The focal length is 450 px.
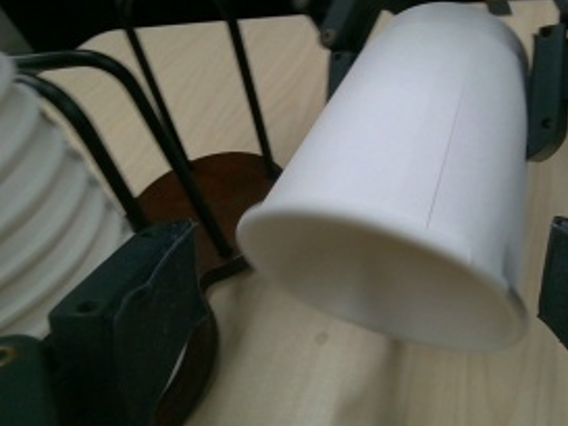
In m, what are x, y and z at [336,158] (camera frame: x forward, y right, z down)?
(0.109, 0.013, -0.013)

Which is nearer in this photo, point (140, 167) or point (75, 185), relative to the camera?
point (75, 185)

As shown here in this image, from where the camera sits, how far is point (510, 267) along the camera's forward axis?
0.330 ft

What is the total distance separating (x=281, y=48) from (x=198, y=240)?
0.271 metres

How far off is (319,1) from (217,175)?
0.482 feet

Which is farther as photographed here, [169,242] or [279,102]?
[279,102]

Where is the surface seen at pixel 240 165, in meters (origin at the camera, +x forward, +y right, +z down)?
(0.306, -0.028, -0.032)

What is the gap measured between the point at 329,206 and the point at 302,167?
1.8cm

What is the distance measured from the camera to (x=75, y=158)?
0.531 feet

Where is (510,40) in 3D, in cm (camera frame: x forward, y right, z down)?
(14.2, 7.5, -5.7)

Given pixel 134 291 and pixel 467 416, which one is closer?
pixel 134 291

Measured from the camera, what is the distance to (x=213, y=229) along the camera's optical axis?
23.4 cm

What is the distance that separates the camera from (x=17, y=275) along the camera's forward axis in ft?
0.445

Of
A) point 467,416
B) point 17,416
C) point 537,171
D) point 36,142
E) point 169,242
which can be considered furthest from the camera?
point 537,171

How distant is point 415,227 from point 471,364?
0.119 metres

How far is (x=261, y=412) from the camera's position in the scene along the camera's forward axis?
19.1cm

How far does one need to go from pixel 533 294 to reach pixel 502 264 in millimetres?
123

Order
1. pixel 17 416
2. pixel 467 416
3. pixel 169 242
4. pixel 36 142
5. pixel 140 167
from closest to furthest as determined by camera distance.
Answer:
pixel 17 416 < pixel 169 242 < pixel 36 142 < pixel 467 416 < pixel 140 167

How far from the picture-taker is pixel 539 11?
0.403m

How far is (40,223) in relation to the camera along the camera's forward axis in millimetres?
138

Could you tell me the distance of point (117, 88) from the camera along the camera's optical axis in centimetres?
47.5

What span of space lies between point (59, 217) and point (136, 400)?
90 mm

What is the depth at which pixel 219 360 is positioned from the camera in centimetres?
21.4
